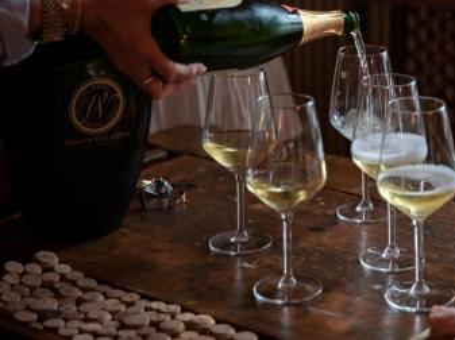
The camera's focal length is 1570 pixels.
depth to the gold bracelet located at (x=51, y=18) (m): 1.95
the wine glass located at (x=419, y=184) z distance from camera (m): 1.81
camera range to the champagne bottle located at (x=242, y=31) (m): 2.04
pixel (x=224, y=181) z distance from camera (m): 2.29
